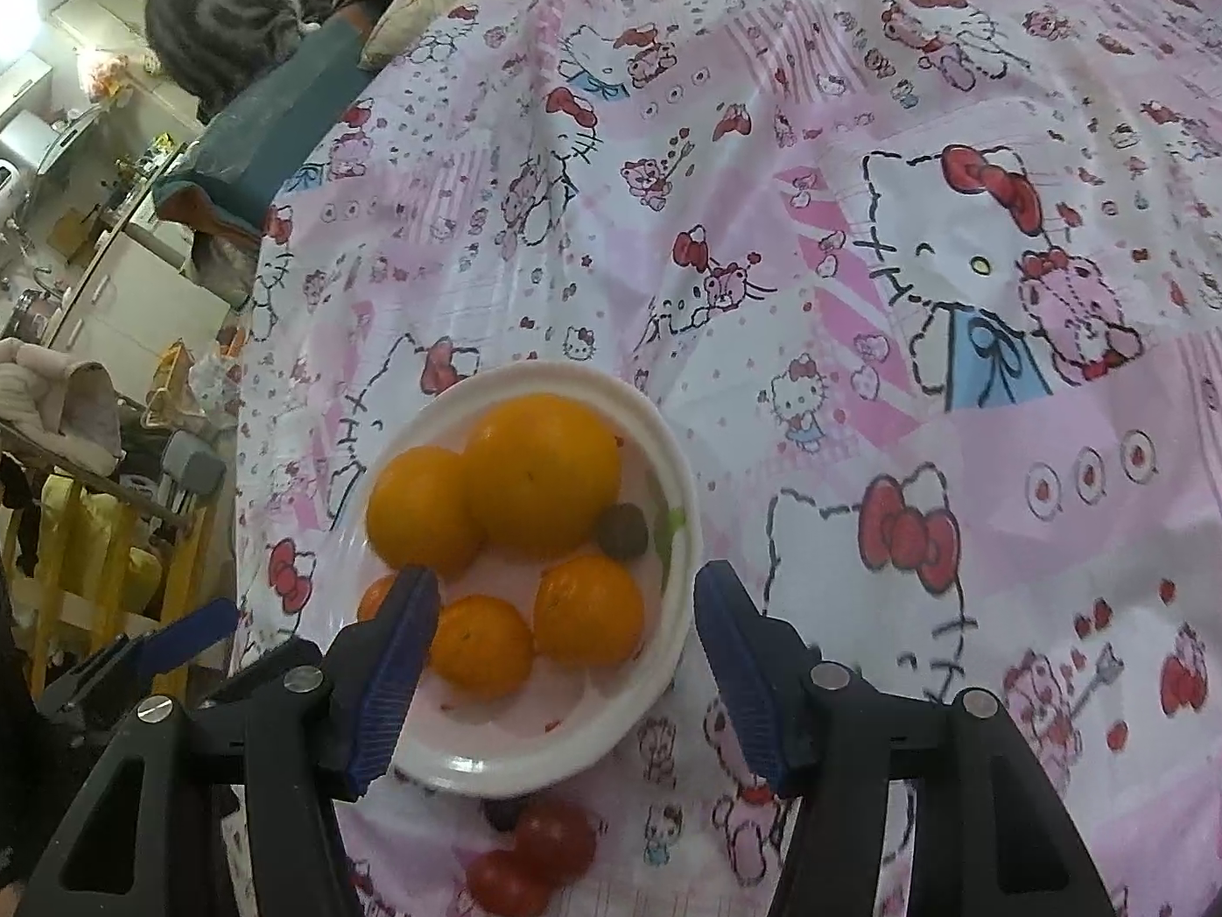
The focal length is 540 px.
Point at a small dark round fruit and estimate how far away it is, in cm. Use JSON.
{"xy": [623, 535], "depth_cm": 20.2}
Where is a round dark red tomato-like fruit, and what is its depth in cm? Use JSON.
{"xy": [555, 835], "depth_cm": 15.9}
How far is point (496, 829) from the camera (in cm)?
18.6
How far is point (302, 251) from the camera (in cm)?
43.4
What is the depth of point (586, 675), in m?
0.197
